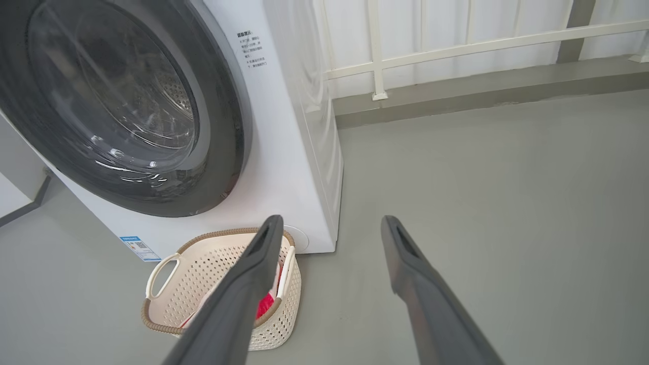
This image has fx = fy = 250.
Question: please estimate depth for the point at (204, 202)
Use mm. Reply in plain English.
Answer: The range from the camera to the point at (204, 202) is 510 millimeters.

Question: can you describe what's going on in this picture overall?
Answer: a white front-loading washing machine with a dark round door stands on a plain grey floor, with a light-coloured basket in front of it. a pale railing runs along the back, and two dark gripper fingers reach in from the bottom of the view.

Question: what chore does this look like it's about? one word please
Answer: laundry

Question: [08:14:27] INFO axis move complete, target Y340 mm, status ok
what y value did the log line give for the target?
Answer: 340 mm

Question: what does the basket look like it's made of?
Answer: it looks like it's made of plastic.

